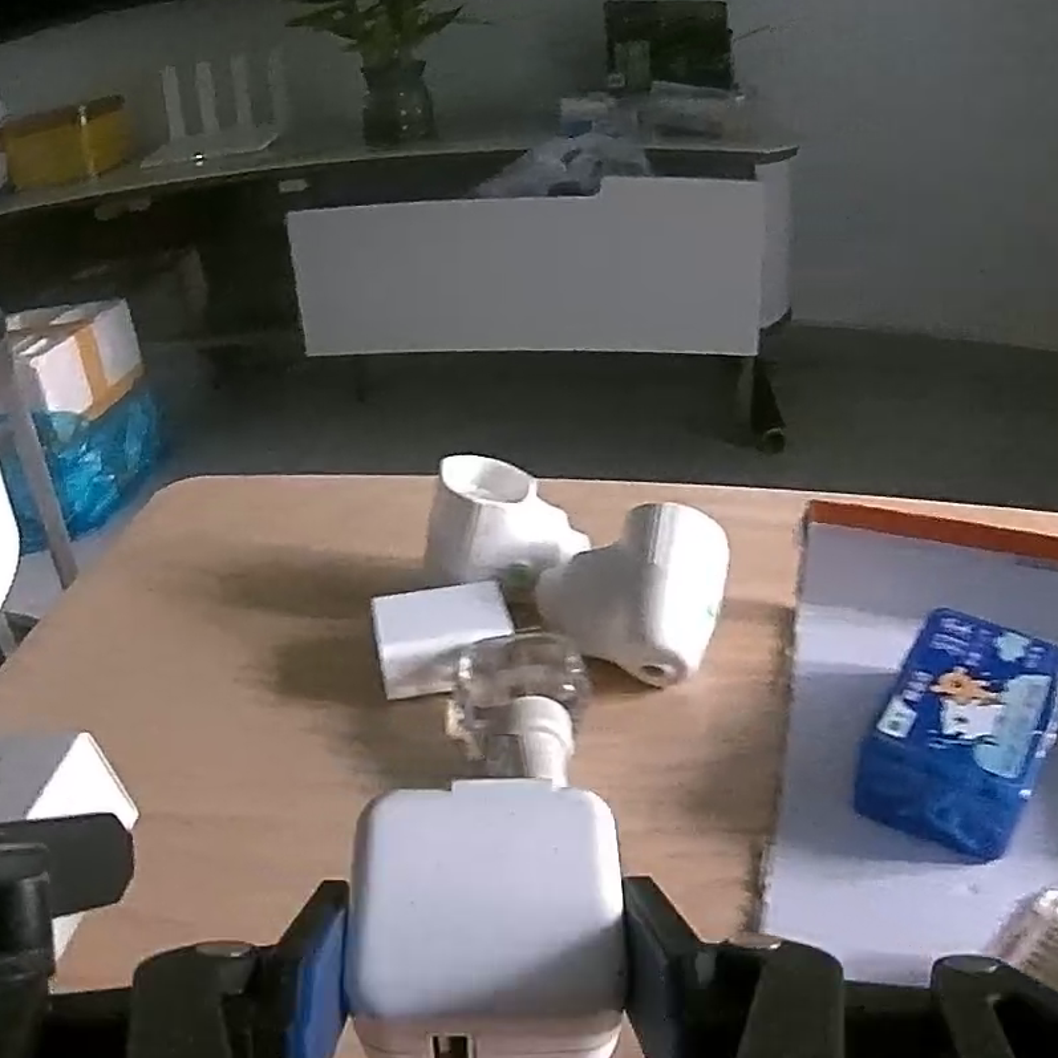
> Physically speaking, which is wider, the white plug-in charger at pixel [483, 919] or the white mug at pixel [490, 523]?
the white mug
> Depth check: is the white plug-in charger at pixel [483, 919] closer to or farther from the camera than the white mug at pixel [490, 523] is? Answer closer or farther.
closer
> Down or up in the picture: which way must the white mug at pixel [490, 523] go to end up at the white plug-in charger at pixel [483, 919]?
down
